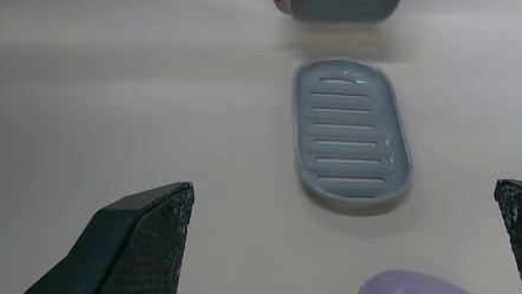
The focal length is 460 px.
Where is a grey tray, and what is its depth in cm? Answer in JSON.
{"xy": [350, 138], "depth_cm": 22.7}
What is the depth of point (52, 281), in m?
0.061
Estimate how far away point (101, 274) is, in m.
0.061
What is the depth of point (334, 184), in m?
0.206
